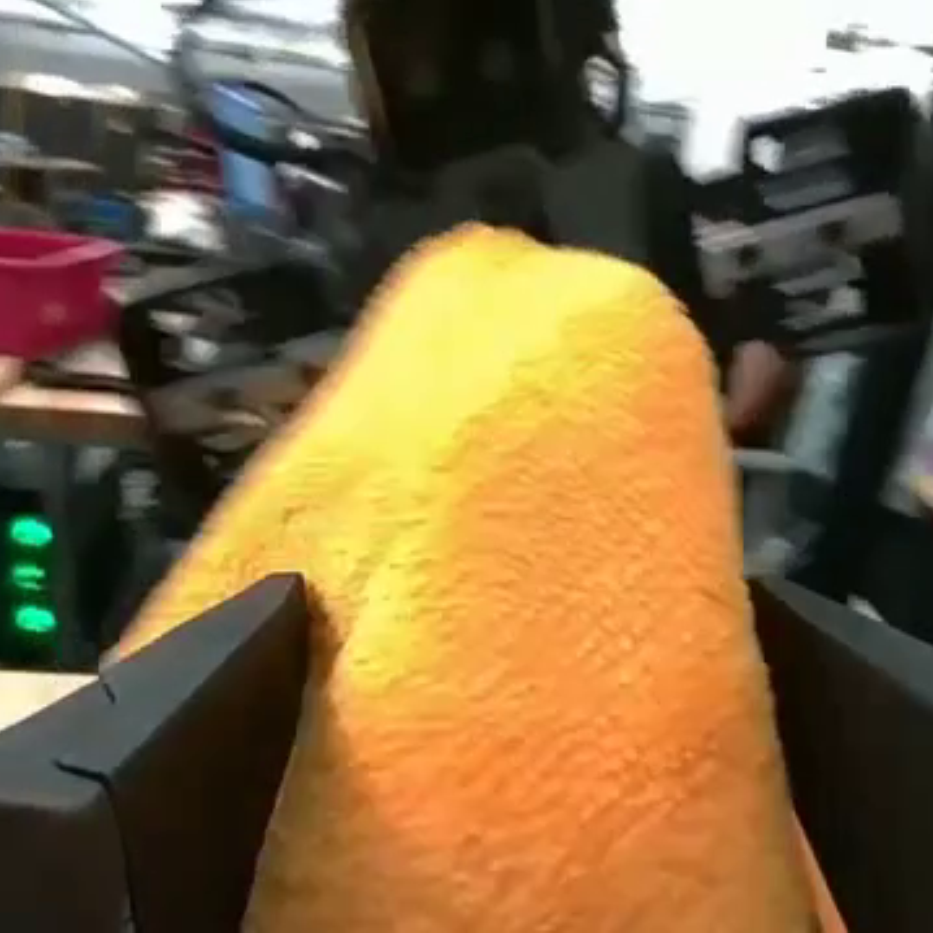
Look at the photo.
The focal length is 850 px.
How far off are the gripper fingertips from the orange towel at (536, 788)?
~1.2 in

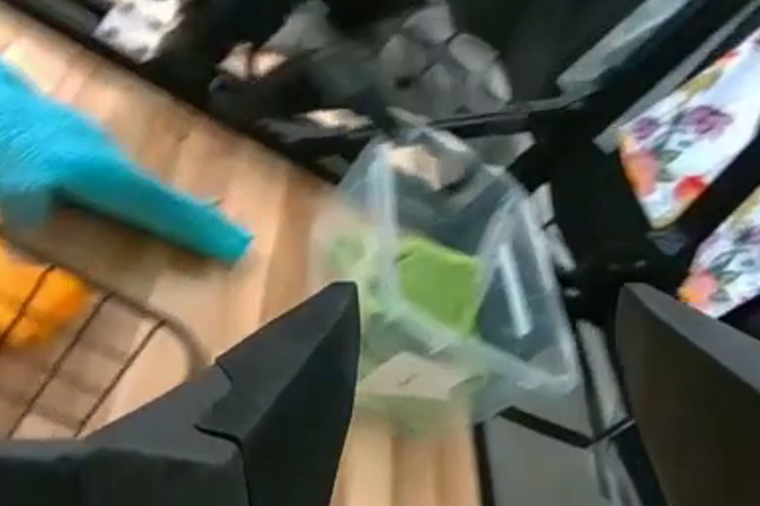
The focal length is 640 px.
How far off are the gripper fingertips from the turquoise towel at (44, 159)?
~16.5 in

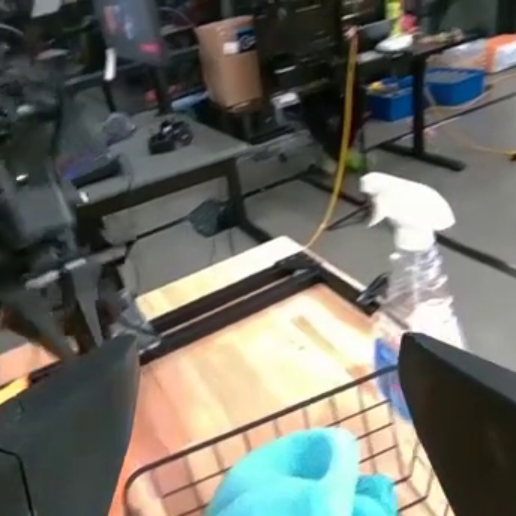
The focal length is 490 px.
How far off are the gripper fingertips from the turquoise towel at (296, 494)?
~11.8 in

